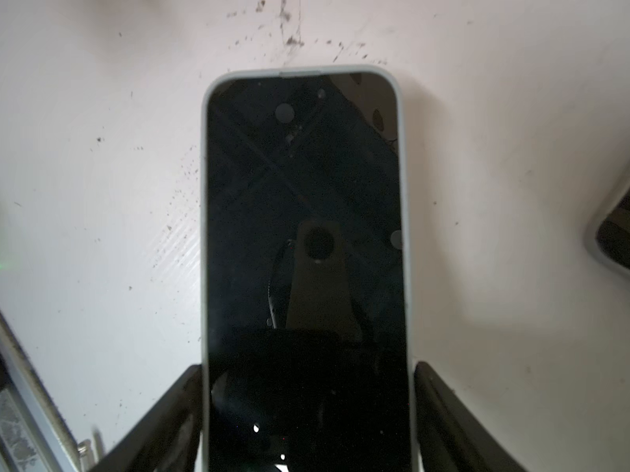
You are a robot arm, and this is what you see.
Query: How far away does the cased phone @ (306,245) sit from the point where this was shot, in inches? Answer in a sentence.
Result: From the viewpoint of this photo, the cased phone @ (306,245) is 4in away.
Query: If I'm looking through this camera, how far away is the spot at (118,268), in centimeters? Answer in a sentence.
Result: The estimated depth of the spot at (118,268) from the camera is 17cm.
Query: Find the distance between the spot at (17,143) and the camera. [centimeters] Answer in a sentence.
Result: The spot at (17,143) sits 19cm from the camera.
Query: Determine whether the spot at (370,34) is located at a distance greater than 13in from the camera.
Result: no
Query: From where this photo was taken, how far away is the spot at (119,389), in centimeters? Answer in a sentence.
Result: From where the picture was taken, the spot at (119,389) is about 16cm away.
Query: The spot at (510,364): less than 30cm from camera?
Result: yes
